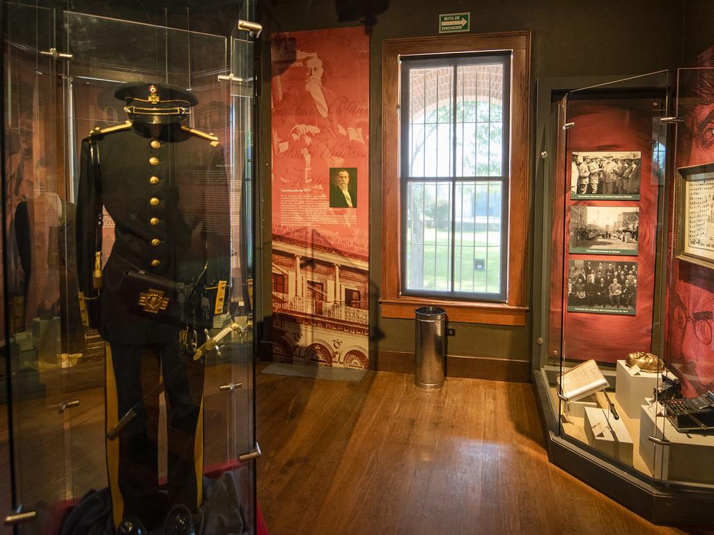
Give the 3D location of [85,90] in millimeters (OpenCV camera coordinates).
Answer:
(-908, -594, 1807)

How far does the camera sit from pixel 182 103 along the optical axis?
5.90 feet

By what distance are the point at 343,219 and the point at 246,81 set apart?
260cm

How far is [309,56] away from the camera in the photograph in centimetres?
446

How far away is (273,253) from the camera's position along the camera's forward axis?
185 inches

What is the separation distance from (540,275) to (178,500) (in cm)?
305

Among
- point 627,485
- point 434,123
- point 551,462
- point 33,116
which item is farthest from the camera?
point 434,123

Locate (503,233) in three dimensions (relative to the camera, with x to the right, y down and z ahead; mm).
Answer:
(1202, -279, 4171)

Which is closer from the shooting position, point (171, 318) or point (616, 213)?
point (171, 318)

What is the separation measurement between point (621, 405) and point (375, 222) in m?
2.43

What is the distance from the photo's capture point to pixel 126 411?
1845mm

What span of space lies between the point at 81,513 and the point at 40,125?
4.53 feet

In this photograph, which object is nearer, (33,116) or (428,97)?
(33,116)

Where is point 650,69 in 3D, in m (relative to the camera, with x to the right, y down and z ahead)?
(2.19, -1.47, 3.74)

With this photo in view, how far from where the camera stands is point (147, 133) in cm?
175

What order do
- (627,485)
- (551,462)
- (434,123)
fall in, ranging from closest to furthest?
(627,485) → (551,462) → (434,123)

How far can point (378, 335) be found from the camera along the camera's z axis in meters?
4.51

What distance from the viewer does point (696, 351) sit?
7.85 feet

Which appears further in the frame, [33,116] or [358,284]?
[358,284]

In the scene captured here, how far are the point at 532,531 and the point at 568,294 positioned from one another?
136cm

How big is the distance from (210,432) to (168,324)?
51 cm

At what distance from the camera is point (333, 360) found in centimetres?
458

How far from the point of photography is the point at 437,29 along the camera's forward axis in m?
4.16
